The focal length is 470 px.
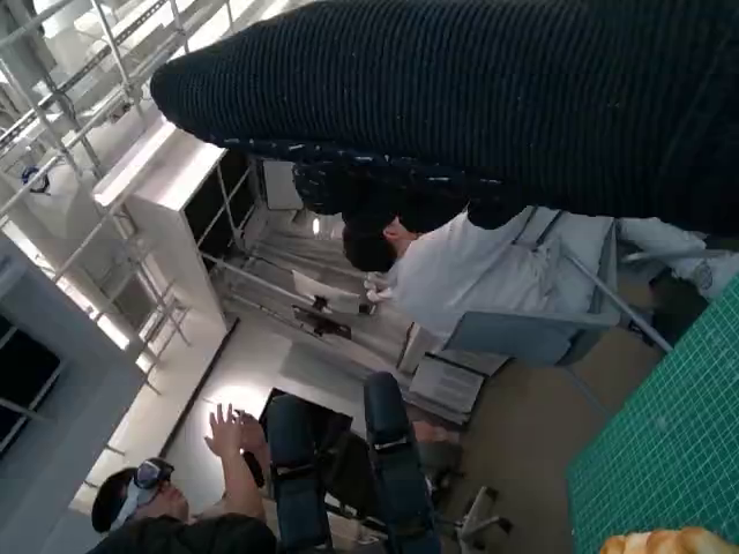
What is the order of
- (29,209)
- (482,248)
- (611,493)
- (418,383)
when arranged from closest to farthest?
(611,493), (482,248), (29,209), (418,383)

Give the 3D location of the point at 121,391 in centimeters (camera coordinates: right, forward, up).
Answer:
(-177.1, 332.1, -83.8)

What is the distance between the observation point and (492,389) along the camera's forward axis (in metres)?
3.82

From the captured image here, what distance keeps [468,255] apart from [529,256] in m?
0.22

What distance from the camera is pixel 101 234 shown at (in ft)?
9.74

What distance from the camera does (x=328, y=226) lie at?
5474 mm

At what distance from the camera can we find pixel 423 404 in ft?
13.81

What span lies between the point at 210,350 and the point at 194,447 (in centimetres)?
89.6

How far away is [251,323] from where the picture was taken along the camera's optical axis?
474.4cm

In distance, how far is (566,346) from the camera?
4.563 ft

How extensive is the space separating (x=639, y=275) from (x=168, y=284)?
3591mm

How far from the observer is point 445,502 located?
379.8 cm

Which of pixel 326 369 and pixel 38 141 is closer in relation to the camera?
pixel 38 141

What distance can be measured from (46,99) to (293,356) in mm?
2989

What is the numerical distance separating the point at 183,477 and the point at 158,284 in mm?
1704

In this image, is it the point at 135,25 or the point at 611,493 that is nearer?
the point at 611,493

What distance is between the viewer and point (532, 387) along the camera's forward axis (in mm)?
2941

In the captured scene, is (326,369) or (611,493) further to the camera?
(326,369)

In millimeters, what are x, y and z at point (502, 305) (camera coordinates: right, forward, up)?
(391, 1349, -87)

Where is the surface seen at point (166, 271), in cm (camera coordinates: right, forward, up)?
(-169.6, 390.1, 2.9)

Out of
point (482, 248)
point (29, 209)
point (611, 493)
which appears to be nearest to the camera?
point (611, 493)

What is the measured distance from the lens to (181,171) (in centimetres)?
316.3

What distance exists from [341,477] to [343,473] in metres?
0.02
